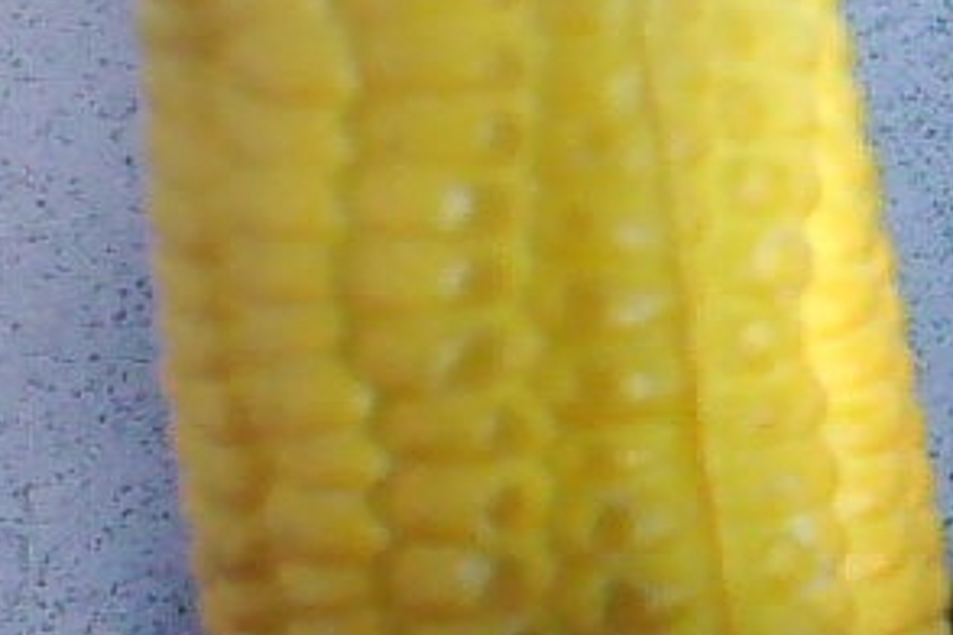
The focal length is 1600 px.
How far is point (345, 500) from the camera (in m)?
0.089
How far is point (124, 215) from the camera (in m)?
0.405
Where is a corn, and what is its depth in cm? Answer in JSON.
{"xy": [568, 568], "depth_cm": 8.9}
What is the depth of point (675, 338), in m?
0.089
